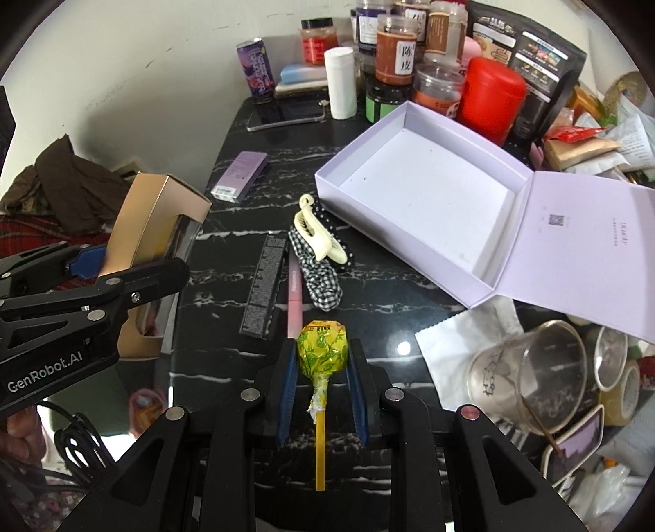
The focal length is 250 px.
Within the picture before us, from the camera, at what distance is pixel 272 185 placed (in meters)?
0.33

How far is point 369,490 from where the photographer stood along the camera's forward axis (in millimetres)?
187

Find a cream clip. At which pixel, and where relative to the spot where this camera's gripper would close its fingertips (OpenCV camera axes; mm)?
(317,233), offset (-6, -81, 116)

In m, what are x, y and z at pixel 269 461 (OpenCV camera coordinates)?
(-0.055, 0.190, 0.209)

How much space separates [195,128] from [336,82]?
0.44 m

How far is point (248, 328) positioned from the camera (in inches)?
9.58

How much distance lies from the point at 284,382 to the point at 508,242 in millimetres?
265

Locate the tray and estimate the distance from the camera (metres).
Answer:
(425, 192), 0.297 metres

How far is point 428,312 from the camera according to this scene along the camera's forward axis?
0.815 feet

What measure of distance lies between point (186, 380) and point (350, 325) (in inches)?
7.88

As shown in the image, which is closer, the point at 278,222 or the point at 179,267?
the point at 179,267

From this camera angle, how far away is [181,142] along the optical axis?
22.28 inches

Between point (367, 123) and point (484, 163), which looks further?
point (367, 123)

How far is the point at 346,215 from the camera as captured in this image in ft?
0.93

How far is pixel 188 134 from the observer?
1.784 ft

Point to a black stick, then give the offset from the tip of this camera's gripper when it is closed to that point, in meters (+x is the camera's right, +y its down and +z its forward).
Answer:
(264,282), offset (-0.062, -0.033, 0.130)

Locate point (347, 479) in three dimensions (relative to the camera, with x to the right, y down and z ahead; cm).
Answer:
(2.5, 20.3, 19.5)

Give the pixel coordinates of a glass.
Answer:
(528, 376)

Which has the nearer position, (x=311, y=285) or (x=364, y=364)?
(x=364, y=364)

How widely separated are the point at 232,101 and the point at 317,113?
263 millimetres

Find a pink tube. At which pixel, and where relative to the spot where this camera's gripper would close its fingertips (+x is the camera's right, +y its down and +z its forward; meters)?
(294,295), offset (-0.030, -0.020, 0.128)

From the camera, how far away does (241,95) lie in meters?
0.46

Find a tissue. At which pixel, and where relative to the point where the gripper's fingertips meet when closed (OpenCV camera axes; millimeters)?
(455,348), offset (136, 35, 100)
